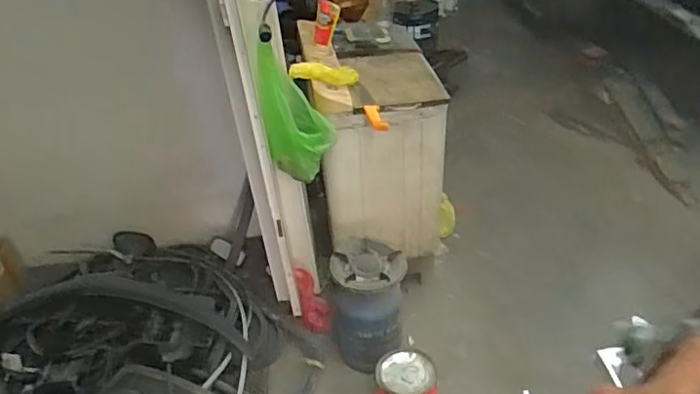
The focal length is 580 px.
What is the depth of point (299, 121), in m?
1.508
